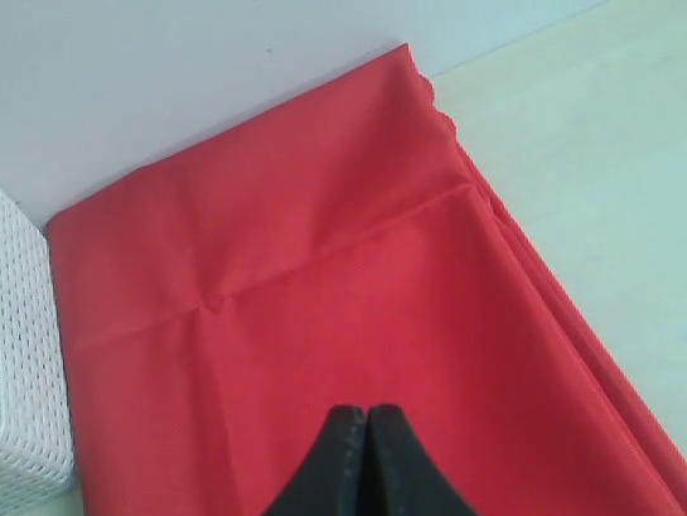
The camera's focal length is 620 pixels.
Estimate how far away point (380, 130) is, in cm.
43.1
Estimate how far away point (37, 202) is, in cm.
45.5
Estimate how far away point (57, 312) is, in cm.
42.7
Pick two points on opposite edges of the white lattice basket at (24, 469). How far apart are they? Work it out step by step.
True span ≈ 20.0 cm
Edges: (17, 207), (17, 512)
Span in the image = 512 − 207 = 305 px
